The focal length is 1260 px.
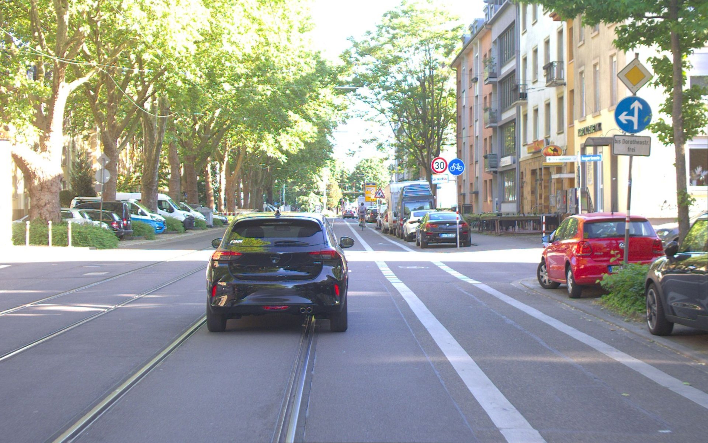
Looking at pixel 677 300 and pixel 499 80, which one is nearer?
pixel 677 300

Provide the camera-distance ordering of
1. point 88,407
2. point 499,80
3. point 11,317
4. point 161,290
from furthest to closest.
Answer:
point 499,80
point 161,290
point 11,317
point 88,407

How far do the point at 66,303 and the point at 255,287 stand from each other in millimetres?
7382

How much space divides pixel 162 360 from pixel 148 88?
206ft

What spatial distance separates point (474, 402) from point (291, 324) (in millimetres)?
4470

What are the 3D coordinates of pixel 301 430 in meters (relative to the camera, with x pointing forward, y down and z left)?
(8.63, 1.45, 0.35)

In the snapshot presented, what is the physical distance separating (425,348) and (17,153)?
34.1 meters

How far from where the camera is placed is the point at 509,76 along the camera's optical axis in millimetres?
79699

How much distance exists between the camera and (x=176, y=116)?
239 ft

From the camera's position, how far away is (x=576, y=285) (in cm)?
2211

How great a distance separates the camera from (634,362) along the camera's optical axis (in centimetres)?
1311

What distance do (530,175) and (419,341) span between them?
57805 mm

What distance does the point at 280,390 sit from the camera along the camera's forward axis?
1071 centimetres

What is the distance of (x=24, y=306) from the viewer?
2031 cm

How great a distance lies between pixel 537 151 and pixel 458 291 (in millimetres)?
46843

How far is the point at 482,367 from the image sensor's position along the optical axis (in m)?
12.5

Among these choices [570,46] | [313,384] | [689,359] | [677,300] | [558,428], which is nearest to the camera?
[558,428]

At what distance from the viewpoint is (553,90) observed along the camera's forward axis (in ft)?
210

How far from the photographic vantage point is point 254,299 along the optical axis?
14510 mm

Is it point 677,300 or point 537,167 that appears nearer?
point 677,300

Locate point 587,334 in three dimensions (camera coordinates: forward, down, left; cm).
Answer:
(1608, 148, -300)

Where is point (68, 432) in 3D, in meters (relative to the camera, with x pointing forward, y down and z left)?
(8.75, 1.48, 1.96)

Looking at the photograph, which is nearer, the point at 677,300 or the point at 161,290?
the point at 677,300
